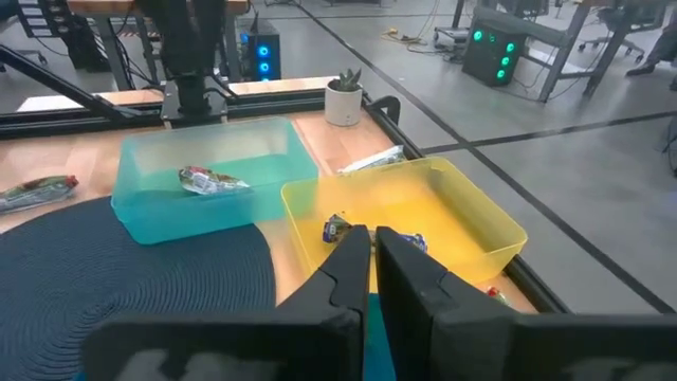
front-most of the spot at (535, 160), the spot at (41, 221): the spot at (41, 221)
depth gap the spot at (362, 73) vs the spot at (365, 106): 264.8 centimeters
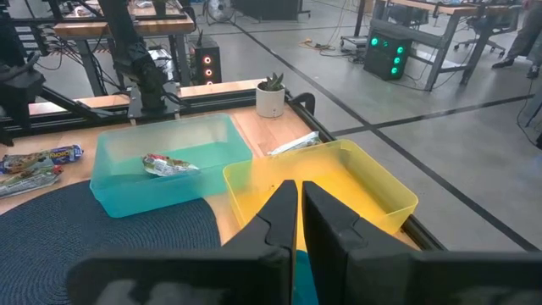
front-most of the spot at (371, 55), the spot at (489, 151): the spot at (489, 151)
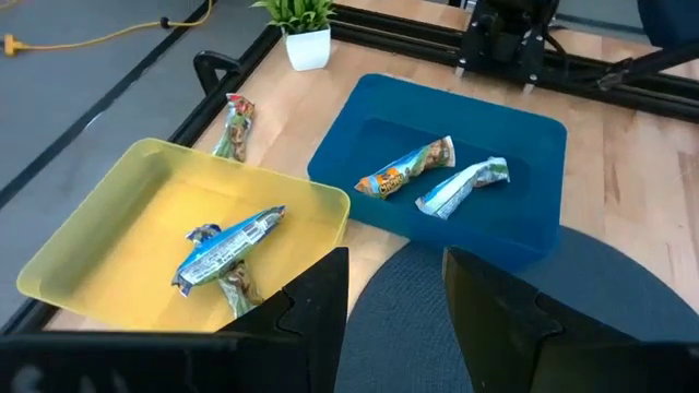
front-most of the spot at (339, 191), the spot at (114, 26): the spot at (339, 191)
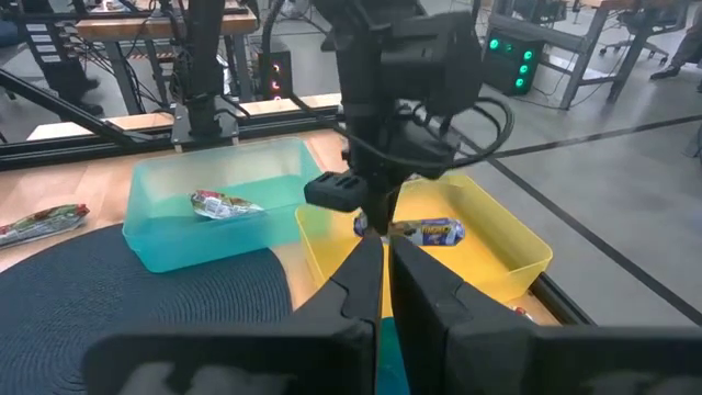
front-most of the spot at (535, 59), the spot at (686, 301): the spot at (686, 301)
